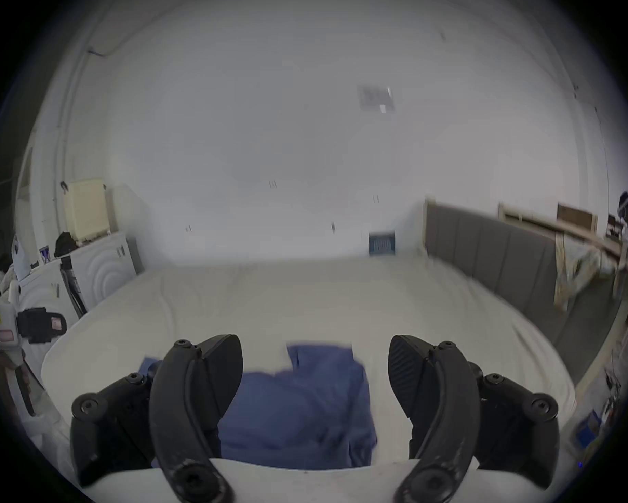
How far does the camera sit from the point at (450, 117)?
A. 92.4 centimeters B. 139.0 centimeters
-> A. 92.4 centimeters
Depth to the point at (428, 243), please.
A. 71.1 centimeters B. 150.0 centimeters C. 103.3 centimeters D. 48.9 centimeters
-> C. 103.3 centimeters
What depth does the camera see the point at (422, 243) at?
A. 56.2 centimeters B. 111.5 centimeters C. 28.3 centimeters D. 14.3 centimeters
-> B. 111.5 centimeters
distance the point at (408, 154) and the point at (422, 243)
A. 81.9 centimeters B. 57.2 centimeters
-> B. 57.2 centimeters
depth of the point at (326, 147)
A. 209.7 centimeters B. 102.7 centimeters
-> B. 102.7 centimeters
